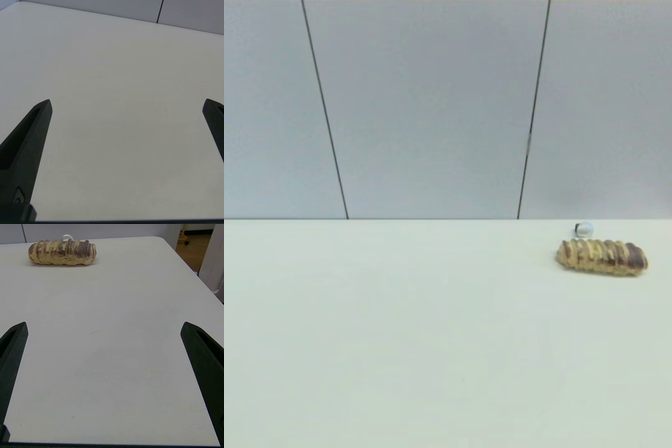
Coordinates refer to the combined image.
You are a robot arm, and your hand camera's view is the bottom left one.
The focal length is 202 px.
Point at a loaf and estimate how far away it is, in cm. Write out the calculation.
Location: (62, 252)
Edge pixels: (28, 252), (96, 252)
Size in the image = 96 - 28 = 68 px
Actual size ≈ 15.6 cm
Depth = focal length * actual size / size in the image = 202 * 15.6 / 68 = 46.3 cm
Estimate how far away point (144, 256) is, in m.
0.495
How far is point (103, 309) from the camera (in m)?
0.335
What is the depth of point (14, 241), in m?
0.611
